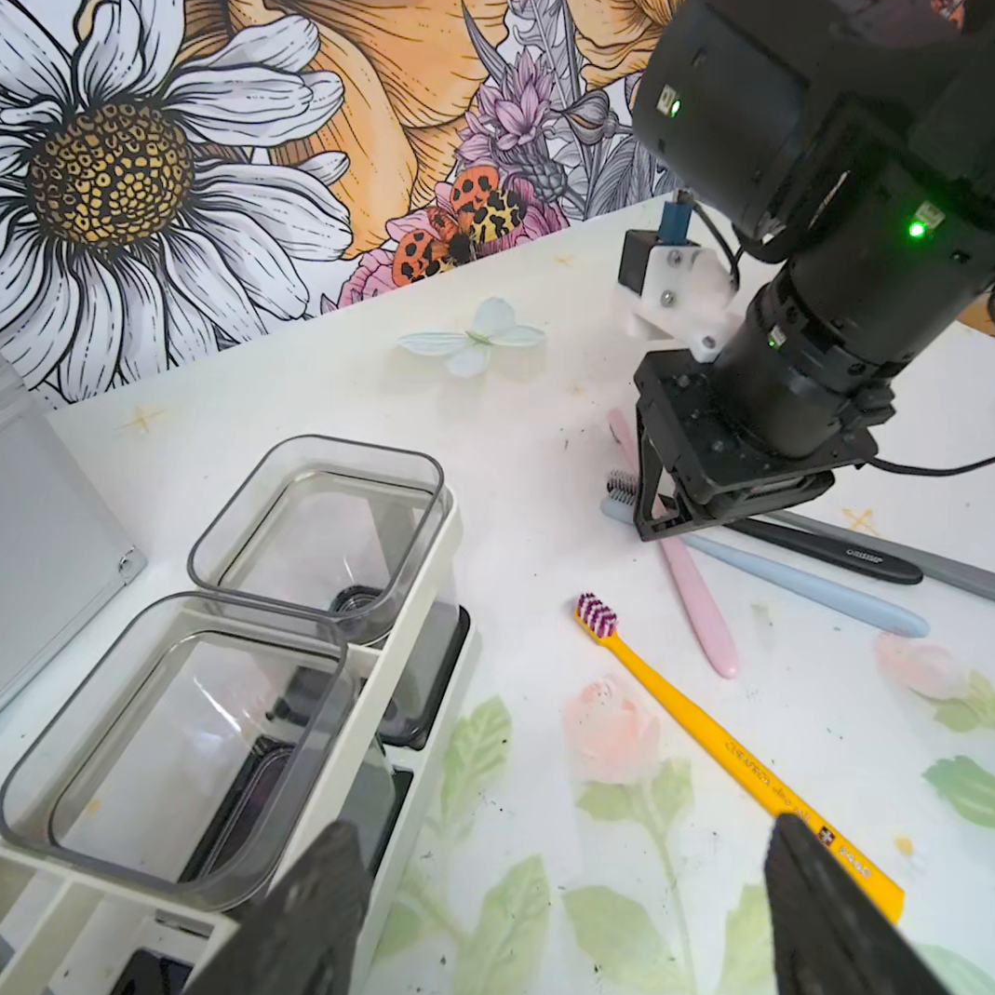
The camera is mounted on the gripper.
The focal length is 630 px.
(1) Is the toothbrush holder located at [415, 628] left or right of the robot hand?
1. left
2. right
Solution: 1. left
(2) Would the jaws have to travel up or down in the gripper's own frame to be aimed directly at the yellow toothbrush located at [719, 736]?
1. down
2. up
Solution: 1. down
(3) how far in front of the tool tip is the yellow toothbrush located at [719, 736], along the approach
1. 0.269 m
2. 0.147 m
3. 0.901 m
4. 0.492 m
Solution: 2. 0.147 m
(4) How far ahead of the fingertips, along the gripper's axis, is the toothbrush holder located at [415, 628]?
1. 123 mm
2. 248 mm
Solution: 1. 123 mm
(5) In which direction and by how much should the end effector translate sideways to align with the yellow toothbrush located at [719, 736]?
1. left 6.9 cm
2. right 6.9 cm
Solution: 2. right 6.9 cm
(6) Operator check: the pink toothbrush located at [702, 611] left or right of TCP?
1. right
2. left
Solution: 1. right
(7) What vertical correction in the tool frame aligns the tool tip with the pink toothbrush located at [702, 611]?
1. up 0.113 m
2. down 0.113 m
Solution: 2. down 0.113 m
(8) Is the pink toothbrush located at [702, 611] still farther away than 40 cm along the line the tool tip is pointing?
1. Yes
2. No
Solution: 2. No
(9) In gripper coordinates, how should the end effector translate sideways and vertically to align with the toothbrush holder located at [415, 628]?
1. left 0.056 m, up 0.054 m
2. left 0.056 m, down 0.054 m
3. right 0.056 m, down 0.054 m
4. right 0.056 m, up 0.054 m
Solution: 2. left 0.056 m, down 0.054 m
